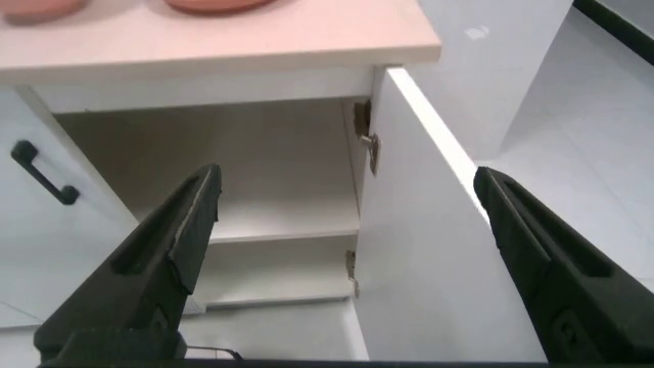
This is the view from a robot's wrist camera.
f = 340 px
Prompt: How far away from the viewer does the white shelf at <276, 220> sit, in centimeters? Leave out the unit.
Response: 62.3

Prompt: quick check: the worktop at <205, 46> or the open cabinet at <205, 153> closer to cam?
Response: worktop

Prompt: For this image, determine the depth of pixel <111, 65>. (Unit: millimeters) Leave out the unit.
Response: 318

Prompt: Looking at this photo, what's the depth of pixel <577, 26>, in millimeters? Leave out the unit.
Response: 1670

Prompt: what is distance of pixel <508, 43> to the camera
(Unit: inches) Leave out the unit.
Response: 37.7

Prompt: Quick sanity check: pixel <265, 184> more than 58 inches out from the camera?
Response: No

